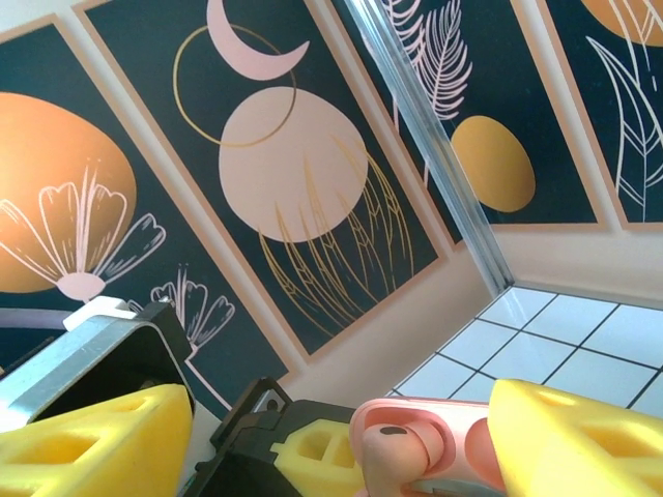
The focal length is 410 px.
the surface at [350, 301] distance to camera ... 728 mm
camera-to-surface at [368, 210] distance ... 731 mm
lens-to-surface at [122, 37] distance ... 576 mm
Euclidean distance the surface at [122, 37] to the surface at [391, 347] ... 657 mm
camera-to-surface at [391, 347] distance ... 758 mm
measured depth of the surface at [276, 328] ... 681 mm
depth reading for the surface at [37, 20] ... 540 mm
